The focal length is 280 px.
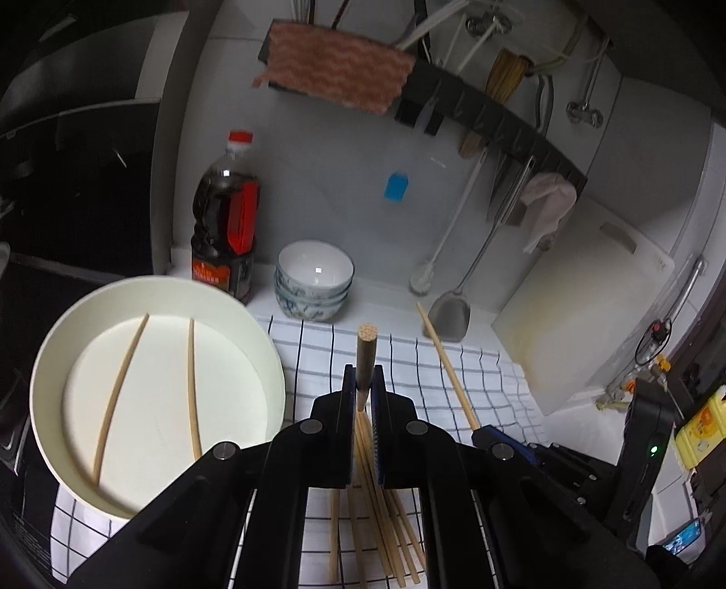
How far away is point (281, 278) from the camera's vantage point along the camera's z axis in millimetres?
377

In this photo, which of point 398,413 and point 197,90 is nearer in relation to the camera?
point 398,413

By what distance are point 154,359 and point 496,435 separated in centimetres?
35.9

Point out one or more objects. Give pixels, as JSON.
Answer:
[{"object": "round white basin", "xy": [50, 363]}]

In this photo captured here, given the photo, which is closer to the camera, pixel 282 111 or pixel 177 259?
pixel 282 111

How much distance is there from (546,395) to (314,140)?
0.617m

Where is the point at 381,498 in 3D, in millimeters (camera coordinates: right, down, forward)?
(20, 214, 250)

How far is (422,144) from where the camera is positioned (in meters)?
0.373

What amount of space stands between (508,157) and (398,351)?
380mm

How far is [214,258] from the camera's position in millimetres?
330

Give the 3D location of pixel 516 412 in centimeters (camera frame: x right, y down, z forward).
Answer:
(27.9, 20.0, 42.5)

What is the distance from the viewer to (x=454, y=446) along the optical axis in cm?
6.8

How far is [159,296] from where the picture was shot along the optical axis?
28.9 centimetres

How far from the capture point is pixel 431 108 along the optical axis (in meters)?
0.291

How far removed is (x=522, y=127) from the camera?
312mm

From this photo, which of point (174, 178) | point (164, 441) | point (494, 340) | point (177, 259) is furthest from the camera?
point (494, 340)

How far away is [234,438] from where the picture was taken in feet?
0.766

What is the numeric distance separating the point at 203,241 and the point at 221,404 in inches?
8.26
